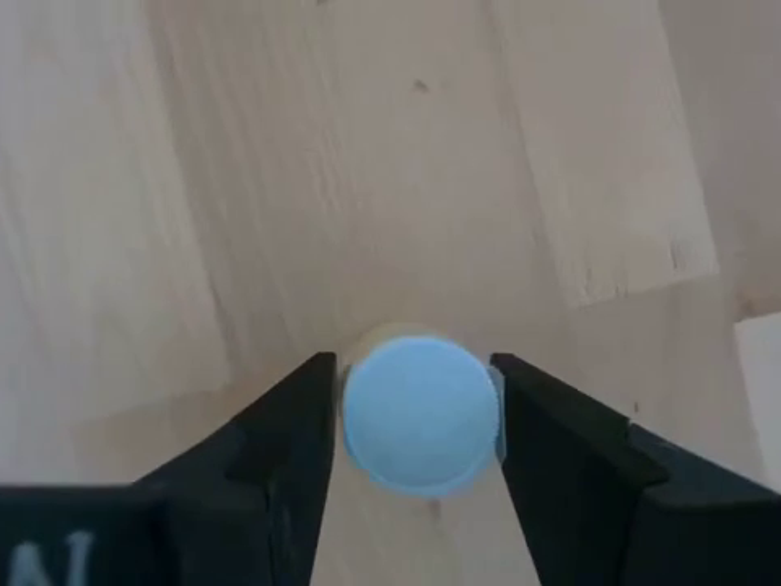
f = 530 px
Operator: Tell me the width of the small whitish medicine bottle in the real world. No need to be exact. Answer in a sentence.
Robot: Width-wise, the small whitish medicine bottle comes in at 26 mm.
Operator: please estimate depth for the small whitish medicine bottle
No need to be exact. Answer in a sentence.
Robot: The small whitish medicine bottle appears at a camera distance of 86 mm.
